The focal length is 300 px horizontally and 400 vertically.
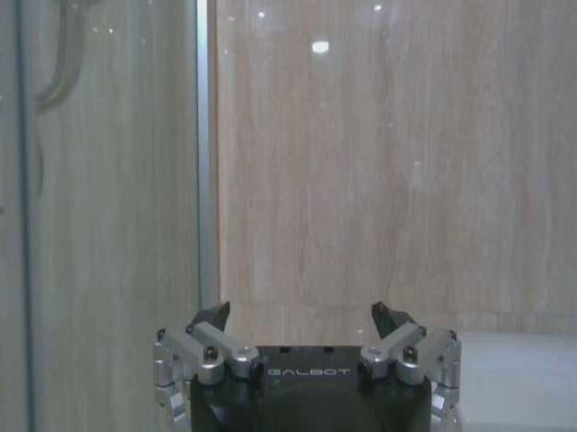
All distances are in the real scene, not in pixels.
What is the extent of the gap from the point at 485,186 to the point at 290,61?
0.408 m

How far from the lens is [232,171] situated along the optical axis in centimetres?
60.5

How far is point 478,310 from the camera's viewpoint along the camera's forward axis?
1.787ft

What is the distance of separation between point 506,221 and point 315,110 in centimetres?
38.6

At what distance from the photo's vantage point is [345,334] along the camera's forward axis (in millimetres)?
583

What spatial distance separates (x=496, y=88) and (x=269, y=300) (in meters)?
0.519

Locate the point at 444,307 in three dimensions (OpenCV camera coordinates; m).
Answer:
(0.296, 0.132, 0.555)

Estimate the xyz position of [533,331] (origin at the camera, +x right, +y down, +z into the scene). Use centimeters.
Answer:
(44.7, 15.8, 52.8)

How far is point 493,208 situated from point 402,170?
17.0cm

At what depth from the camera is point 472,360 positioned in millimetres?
435

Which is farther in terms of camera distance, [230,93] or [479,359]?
[230,93]

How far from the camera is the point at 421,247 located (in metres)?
0.558

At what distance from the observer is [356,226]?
0.575 meters

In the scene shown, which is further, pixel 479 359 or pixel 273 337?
pixel 273 337

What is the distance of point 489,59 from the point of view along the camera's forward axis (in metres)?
0.526

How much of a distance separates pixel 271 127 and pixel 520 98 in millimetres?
454

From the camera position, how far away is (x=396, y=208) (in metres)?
0.563

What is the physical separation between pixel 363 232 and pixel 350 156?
0.113 m

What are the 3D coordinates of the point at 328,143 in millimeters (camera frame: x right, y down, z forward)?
(79, -104, 579)

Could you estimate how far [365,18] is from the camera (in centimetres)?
56.3
